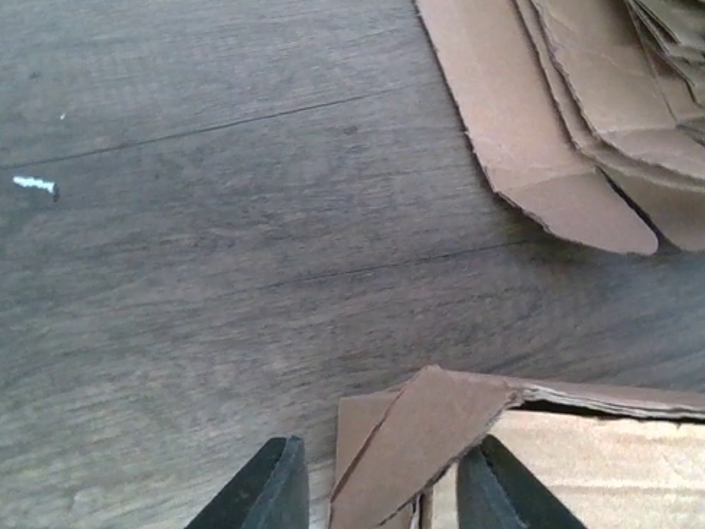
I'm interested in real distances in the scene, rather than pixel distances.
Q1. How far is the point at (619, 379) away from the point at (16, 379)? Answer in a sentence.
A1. My estimate is 9.1 inches.

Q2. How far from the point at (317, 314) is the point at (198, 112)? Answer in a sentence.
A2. It comes to 3.8 inches.

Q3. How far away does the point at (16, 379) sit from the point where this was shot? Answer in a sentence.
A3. It's about 7.7 inches away.

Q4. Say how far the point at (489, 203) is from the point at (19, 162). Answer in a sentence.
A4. It comes to 7.4 inches.

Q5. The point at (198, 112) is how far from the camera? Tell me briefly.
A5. Looks like 9.2 inches.

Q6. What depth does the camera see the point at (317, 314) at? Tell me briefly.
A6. 8.7 inches from the camera.

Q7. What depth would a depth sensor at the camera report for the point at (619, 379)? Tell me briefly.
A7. Around 9.3 inches.

